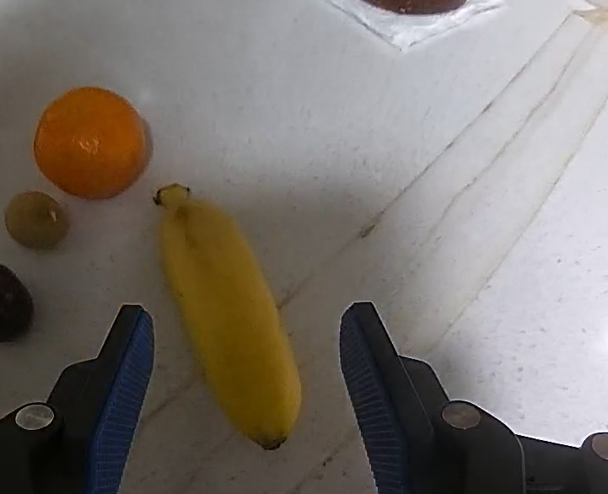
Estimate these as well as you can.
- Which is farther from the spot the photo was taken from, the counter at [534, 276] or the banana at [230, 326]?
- That would be the counter.
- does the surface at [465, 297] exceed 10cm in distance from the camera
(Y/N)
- Y.
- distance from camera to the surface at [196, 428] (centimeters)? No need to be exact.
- 16cm, roughly.
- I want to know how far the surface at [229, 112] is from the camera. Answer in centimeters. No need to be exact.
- Its depth is about 23cm.
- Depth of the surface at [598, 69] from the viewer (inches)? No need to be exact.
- Somewhere near 10in.
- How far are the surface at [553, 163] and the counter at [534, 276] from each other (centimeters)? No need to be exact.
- Roughly 6cm.
